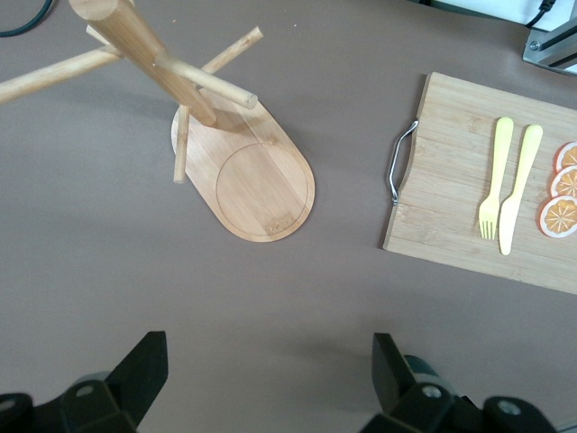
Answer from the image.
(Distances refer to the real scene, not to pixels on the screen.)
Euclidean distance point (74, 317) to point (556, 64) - 72cm
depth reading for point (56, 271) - 46cm
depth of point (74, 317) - 47cm
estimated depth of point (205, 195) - 46cm
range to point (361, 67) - 46cm
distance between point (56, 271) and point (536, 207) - 65cm
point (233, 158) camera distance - 45cm
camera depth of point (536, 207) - 47cm
